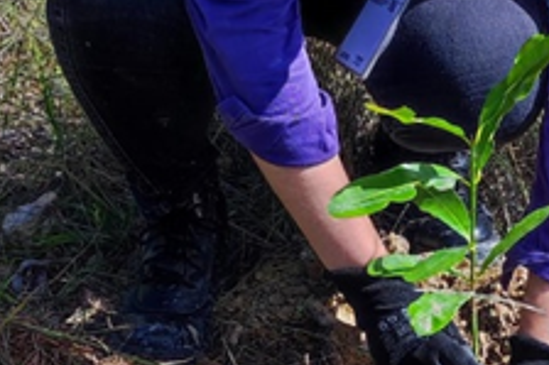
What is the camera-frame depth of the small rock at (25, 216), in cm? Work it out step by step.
Opposite edges: (1, 232), (57, 196)
True size parallel to the image plane ≈ 9.1 cm
Apparent size = sqrt((57 - 1)^2 + (232 - 196)^2) = 67 px
Focal length ≈ 1370 px
Distance from the camera = focal length * true size / apparent size = 1370 * 9.1 / 67 = 186.1 cm
